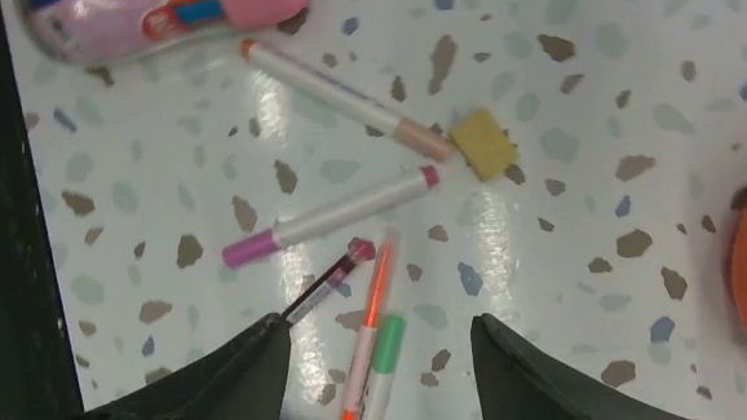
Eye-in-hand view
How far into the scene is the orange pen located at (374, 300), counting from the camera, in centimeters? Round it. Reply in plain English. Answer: From where the picture was taken, the orange pen located at (374, 300) is about 28 centimeters away.
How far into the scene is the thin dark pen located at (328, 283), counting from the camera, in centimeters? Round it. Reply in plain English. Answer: From where the picture was taken, the thin dark pen located at (328, 283) is about 28 centimeters away.
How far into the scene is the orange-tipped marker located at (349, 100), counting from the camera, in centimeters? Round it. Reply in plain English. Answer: From where the picture was taken, the orange-tipped marker located at (349, 100) is about 27 centimeters away.
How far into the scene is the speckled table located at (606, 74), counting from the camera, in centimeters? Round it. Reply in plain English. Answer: From where the picture was taken, the speckled table located at (606, 74) is about 26 centimeters away.
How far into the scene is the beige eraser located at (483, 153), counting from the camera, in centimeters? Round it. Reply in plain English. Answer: From where the picture was taken, the beige eraser located at (483, 153) is about 26 centimeters away.
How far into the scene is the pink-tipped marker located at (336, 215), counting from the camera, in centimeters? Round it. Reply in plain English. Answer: From where the picture was taken, the pink-tipped marker located at (336, 215) is about 27 centimeters away.
